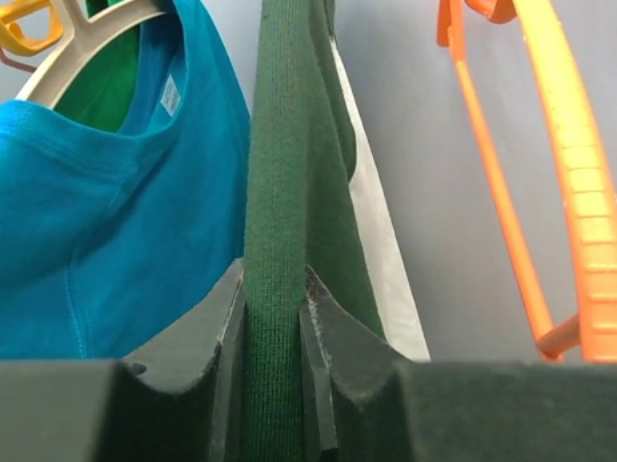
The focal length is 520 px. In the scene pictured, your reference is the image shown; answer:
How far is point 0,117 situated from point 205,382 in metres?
0.185

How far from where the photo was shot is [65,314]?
23.5cm

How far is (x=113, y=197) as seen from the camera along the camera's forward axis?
261 mm

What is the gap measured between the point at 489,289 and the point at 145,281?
0.391 meters

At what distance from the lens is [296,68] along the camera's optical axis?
0.469 ft

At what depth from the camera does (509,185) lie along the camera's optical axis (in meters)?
0.484

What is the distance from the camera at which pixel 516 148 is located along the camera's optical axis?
459mm

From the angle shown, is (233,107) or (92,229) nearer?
(92,229)

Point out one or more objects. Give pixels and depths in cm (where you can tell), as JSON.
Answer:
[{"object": "beige hanger", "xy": [83, 37]}, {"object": "dark green t-shirt", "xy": [288, 139], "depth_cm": 13.2}, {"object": "blue shirt", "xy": [88, 219], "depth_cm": 24.4}]

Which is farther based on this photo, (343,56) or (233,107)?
(343,56)

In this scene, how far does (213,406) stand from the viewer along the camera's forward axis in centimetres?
6.5

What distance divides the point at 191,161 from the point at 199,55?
0.085m

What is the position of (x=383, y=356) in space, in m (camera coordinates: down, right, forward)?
(0.019, 0.012, 0.083)

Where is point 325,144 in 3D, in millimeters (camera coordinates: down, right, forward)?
(-28, 5, 167)

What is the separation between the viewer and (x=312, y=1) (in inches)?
6.50

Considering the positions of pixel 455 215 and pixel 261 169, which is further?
pixel 455 215

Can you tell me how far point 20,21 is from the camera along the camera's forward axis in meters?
0.275
